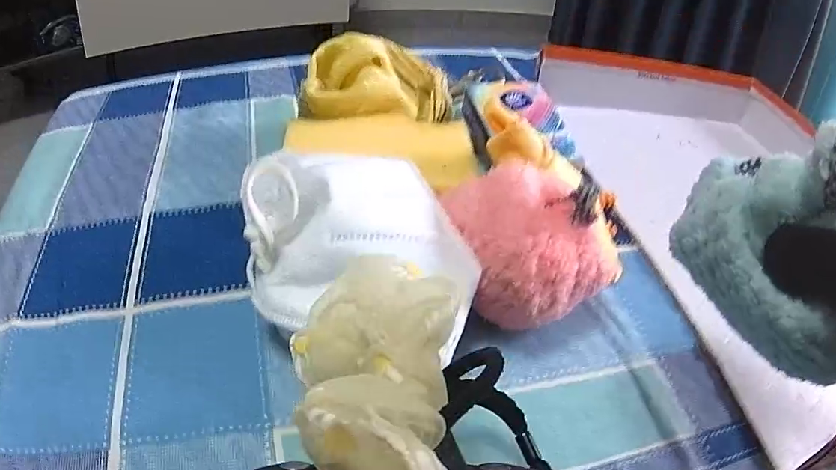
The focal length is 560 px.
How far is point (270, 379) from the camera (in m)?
0.212
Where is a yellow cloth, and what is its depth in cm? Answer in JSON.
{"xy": [359, 74], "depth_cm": 30.1}
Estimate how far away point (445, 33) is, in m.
1.614
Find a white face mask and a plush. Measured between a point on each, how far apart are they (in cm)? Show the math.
White face mask: pixel (318, 212), depth ≈ 20.4 cm
Plush: pixel (542, 239), depth ≈ 19.8 cm
Difference across the image ≈ 8.3 cm
Depth difference = 20.4 - 19.8 = 0.6 cm
Total distance = sqrt(difference across the image^2 + depth difference^2) = sqrt(8.3^2 + 0.6^2) = 8.3 cm
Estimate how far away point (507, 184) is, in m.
0.214
